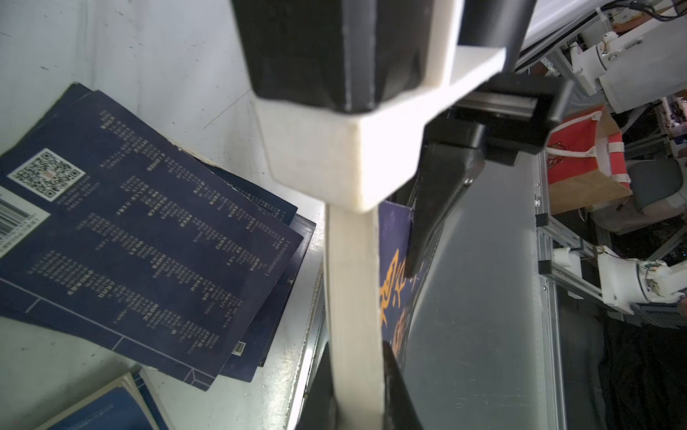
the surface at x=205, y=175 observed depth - 20.0 centimetres
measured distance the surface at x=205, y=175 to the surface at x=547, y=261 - 66.3 centimetres
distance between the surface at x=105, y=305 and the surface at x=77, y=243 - 4.2 centimetres
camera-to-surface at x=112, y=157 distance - 17.3 centimetres
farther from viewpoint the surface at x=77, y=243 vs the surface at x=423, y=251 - The surface at x=77, y=243
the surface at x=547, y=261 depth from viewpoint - 54.1 centimetres
